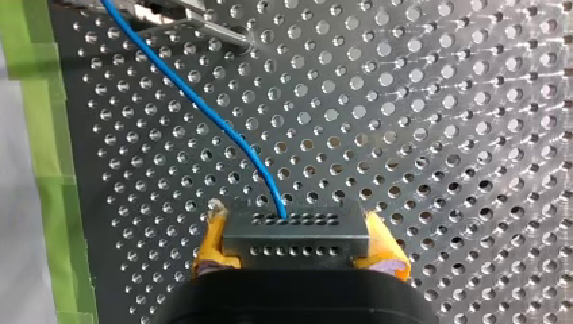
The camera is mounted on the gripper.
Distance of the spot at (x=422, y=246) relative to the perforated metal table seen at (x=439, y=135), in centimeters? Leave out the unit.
8.2
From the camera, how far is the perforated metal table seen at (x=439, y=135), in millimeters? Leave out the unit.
280
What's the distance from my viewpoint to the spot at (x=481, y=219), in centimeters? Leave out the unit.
28.6
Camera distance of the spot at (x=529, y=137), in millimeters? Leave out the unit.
270
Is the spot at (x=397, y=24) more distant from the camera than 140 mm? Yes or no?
Yes
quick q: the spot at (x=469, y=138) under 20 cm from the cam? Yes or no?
No
